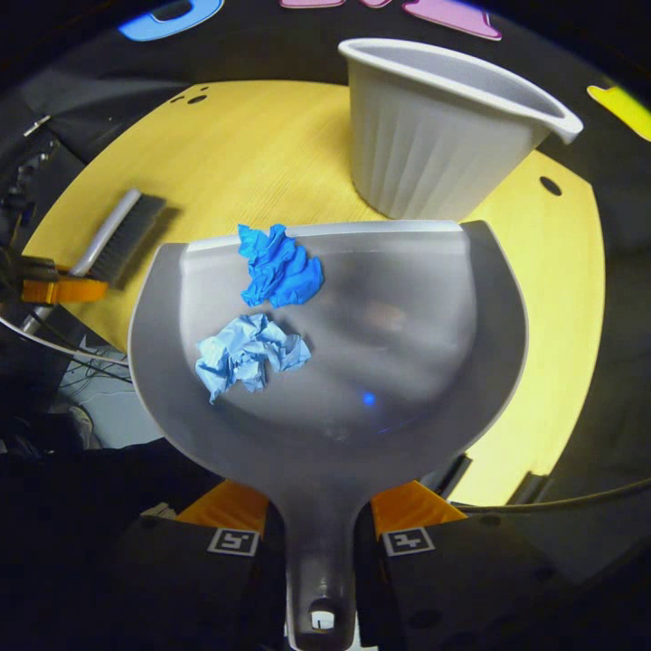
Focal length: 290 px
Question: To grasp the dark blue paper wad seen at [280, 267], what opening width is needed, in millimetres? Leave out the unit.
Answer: 41

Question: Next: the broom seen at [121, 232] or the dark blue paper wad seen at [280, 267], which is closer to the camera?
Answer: dark blue paper wad

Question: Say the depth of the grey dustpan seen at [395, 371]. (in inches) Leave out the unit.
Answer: 5.6

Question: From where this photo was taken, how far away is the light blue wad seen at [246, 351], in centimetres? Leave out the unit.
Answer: 14.9

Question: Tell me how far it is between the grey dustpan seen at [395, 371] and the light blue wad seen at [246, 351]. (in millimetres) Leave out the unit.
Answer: 78

